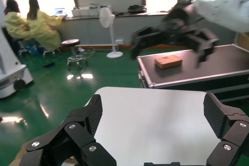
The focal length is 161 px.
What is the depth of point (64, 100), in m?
1.966
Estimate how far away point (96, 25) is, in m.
3.142
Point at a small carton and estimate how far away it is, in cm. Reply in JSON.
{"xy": [168, 61], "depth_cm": 158.6}
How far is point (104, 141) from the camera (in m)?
0.574
